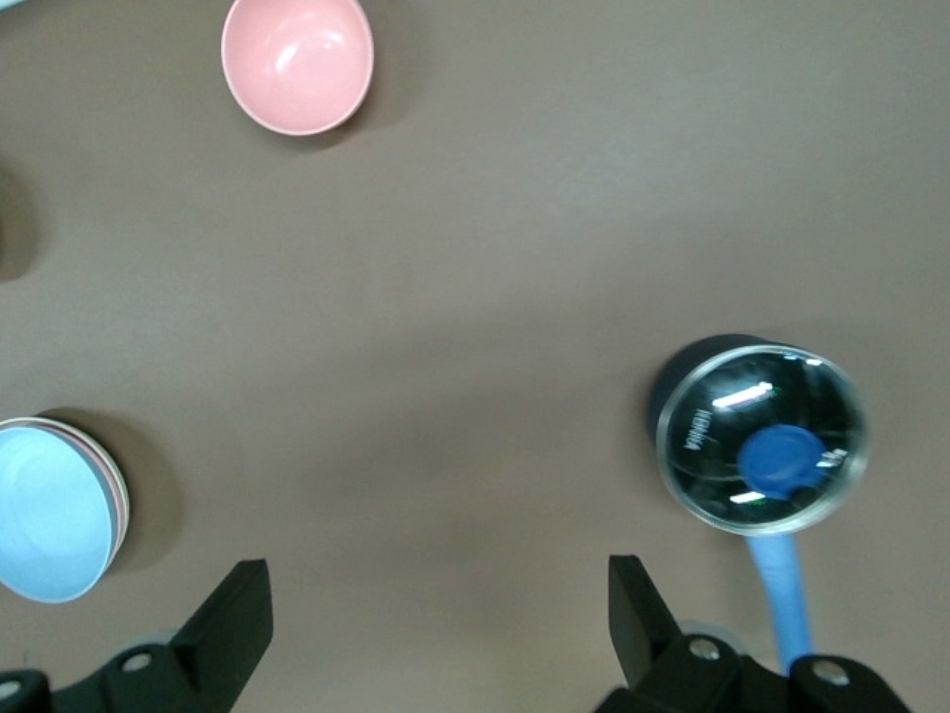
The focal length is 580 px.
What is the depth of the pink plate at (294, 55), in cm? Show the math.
Real size ≈ 13.4 cm
Opposite edges: (223, 67), (371, 67)
Size in the image = 371 - 223 = 148 px
Distance = focal length · real size / size in the image = 580 · 13.4 / 148 = 52.5 cm
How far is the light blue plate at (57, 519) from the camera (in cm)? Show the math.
Real size ≈ 18.0 cm
Opposite edges: (58, 437), (58, 602)
Size in the image = 602 - 437 = 165 px
Distance = focal length · real size / size in the image = 580 · 18.0 / 165 = 63.3 cm
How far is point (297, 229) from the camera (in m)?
0.581
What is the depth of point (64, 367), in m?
0.637
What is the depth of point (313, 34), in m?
0.538
